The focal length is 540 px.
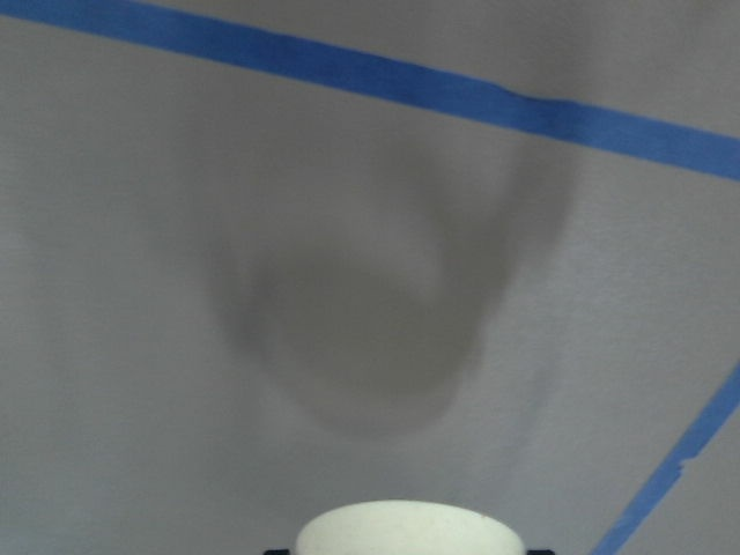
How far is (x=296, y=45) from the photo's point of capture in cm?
12.9

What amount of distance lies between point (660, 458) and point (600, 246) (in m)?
0.092

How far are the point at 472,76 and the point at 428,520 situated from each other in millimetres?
105

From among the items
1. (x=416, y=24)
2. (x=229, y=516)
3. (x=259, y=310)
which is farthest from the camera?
(x=229, y=516)

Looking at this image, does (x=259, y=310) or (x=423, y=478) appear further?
(x=423, y=478)

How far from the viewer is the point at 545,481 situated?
20.2cm

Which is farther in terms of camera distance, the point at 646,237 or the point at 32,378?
the point at 32,378

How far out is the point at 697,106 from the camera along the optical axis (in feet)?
0.418

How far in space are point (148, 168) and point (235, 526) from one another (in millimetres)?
165

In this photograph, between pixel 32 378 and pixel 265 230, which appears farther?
pixel 32 378

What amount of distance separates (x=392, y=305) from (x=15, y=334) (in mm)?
135

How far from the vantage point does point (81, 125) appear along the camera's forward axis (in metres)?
0.146

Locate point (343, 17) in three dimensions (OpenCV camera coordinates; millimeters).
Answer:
(-6, -61, 125)

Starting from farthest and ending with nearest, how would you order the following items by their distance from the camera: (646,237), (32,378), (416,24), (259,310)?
(32,378) → (259,310) → (646,237) → (416,24)

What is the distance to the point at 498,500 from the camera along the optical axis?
0.690 ft

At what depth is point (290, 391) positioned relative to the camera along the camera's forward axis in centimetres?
19.1

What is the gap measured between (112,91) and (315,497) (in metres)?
0.167

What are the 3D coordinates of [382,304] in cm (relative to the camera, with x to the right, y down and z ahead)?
(0.4, 0.8, 16.7)

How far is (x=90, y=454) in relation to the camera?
0.726 feet

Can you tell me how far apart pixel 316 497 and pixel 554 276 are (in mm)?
135

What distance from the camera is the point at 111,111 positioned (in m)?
0.143

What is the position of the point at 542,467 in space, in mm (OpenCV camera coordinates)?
(64, 69, 198)

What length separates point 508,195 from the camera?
0.473ft
